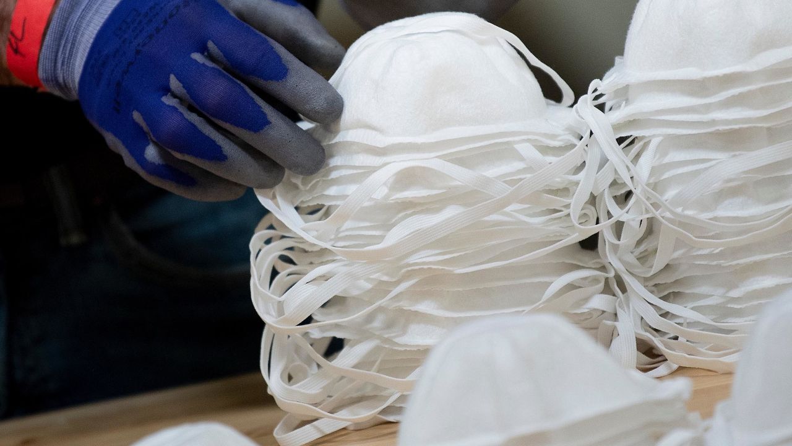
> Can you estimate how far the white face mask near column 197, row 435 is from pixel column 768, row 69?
41.2 centimetres
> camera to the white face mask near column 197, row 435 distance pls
48.4 centimetres
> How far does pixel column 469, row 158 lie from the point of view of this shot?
67.3 centimetres
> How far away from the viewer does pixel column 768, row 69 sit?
62.7 centimetres
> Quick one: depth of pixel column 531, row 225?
66.9 centimetres
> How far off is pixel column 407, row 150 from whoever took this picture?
66.9 centimetres
